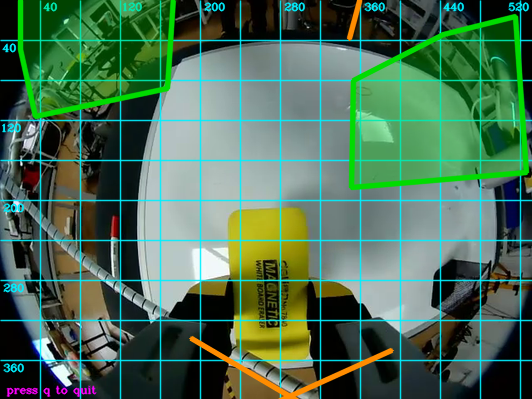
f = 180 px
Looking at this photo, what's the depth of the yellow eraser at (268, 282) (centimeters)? 9.1 cm.
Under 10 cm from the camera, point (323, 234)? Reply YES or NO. NO.
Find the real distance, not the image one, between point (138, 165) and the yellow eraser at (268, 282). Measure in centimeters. 28.2 cm.
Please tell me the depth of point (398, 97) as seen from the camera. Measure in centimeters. 21.8 cm.
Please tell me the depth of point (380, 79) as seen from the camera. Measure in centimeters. 22.5 cm.
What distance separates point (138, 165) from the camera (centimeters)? 23.0 cm.
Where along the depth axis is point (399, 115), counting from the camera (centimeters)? 21.3 cm.
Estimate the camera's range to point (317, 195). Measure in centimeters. 20.4 cm.
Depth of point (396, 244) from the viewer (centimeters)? 18.8 cm.
